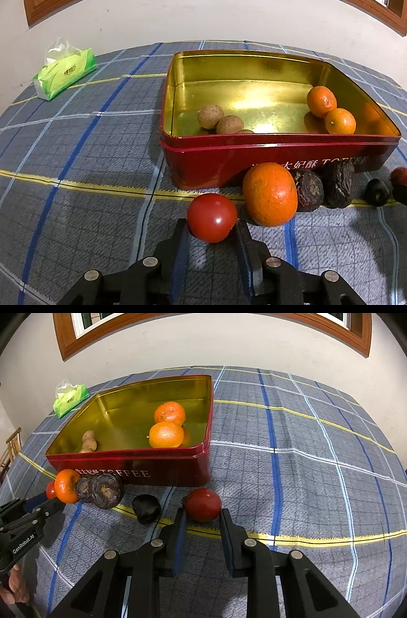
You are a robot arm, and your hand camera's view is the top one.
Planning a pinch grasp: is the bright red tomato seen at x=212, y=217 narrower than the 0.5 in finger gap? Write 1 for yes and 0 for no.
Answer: 0
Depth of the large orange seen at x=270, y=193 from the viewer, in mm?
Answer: The large orange seen at x=270, y=193 sits 107 mm from the camera.
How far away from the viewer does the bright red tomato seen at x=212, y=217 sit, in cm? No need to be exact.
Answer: The camera is separated from the bright red tomato seen at x=212, y=217 by 11 cm.
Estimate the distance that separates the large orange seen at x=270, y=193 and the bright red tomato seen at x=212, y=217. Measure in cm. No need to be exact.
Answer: In the real scene, the large orange seen at x=270, y=193 and the bright red tomato seen at x=212, y=217 are separated by 4 cm, point to point.
